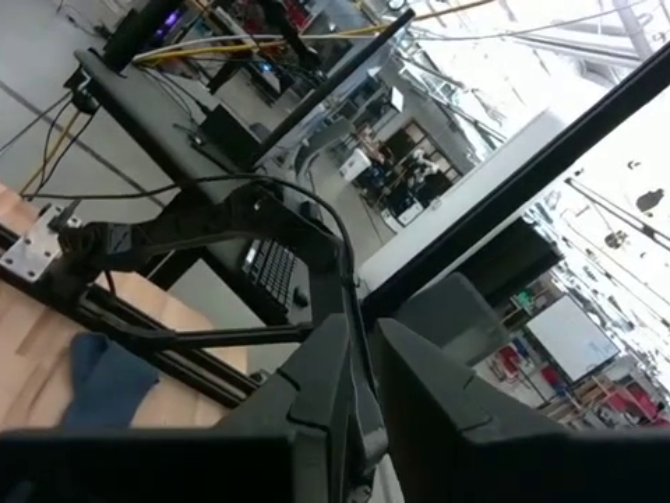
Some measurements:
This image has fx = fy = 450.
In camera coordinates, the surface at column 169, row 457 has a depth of 0.035 meters.
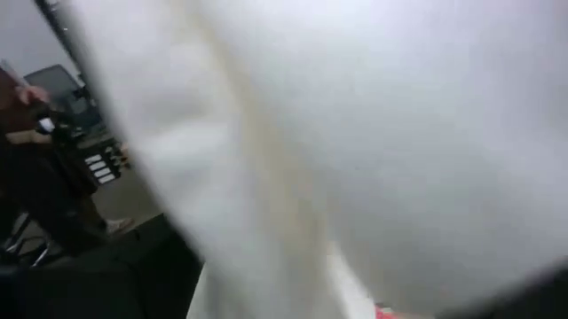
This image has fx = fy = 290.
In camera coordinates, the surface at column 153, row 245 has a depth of 0.065 meters.
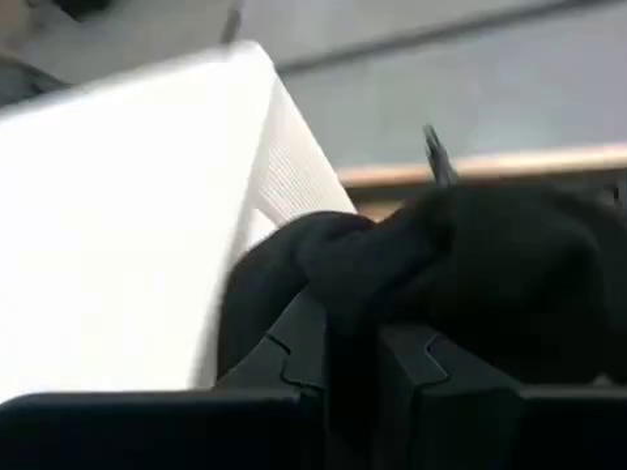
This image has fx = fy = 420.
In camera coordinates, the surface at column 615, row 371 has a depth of 0.098 meters.
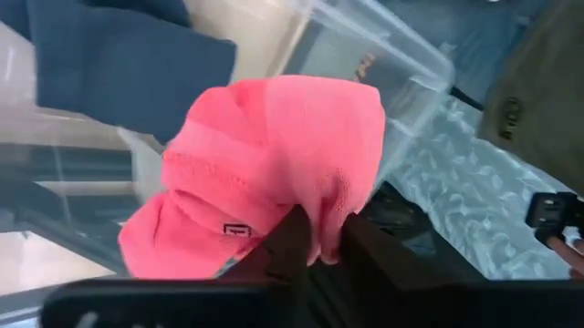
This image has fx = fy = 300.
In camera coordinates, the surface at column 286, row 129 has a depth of 0.100 meters.
